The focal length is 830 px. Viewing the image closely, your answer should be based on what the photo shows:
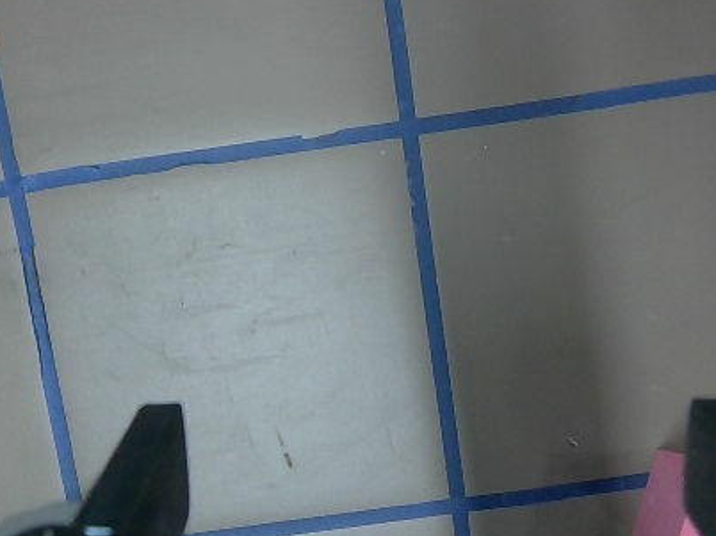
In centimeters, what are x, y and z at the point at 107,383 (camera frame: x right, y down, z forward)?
(-15.3, 7.1, 52.0)

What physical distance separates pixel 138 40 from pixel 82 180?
0.09 metres

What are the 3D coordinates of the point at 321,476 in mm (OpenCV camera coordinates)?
(-23, 129, 528)

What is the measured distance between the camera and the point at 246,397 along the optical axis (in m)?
0.52

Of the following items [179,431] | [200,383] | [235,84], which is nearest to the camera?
[179,431]

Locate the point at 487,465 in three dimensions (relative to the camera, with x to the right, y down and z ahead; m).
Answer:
(0.080, 0.122, 0.524)

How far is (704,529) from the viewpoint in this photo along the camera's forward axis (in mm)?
137

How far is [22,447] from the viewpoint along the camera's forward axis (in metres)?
0.53

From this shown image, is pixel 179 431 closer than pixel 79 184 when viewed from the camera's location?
Yes

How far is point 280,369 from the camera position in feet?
1.69

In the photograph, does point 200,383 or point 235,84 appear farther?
point 200,383

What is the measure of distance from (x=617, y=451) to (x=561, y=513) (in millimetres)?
52

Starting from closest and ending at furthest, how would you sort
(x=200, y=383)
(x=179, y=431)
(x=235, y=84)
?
(x=179, y=431) < (x=235, y=84) < (x=200, y=383)

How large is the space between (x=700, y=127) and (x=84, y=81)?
0.36 metres

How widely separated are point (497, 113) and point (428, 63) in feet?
0.16

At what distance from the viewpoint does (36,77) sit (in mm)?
486

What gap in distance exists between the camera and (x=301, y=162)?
0.49 meters

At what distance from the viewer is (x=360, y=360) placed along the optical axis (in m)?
0.51

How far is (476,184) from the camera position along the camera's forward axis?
1.611 ft

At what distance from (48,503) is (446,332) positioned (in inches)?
10.68

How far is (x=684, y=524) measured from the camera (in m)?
0.47

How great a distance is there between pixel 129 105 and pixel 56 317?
5.39 inches

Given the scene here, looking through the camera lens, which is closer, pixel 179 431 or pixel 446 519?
pixel 179 431
